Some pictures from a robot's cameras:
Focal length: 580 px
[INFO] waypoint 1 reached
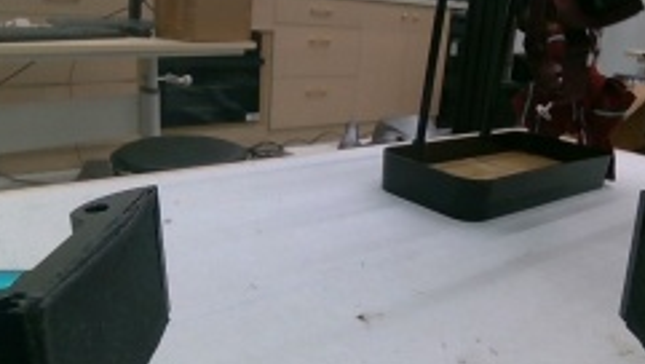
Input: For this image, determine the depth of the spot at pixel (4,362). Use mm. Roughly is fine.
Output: 64
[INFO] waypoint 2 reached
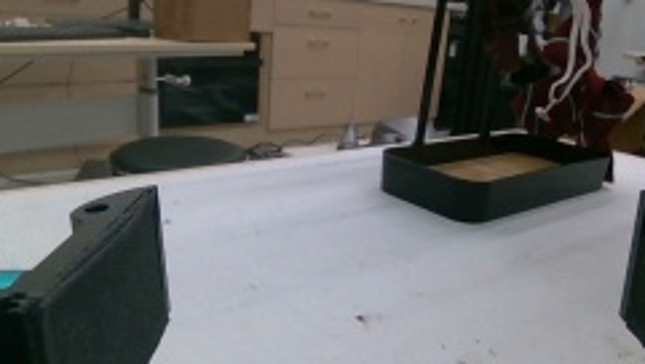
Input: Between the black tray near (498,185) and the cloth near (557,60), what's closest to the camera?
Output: black tray
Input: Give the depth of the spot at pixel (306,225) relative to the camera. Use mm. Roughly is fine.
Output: 369
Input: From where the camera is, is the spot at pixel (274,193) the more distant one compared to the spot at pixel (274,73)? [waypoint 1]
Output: no
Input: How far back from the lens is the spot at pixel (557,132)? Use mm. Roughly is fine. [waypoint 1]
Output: 532
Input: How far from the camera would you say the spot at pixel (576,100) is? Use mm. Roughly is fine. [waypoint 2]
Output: 517
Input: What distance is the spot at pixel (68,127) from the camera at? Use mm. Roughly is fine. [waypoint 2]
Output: 1875
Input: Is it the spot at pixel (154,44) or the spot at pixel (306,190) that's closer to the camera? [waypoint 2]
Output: spot at pixel (306,190)
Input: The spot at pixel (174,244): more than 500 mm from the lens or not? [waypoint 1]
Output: no
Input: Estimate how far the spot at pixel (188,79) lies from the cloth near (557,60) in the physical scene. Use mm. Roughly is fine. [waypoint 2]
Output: 2163
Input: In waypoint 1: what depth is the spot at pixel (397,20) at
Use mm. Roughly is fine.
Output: 3184
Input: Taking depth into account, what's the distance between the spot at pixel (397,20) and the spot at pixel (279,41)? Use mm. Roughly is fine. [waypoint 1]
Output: 747
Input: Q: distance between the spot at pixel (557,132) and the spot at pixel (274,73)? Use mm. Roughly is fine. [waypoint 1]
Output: 2414
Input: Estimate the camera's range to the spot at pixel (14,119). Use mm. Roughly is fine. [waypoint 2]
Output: 1737
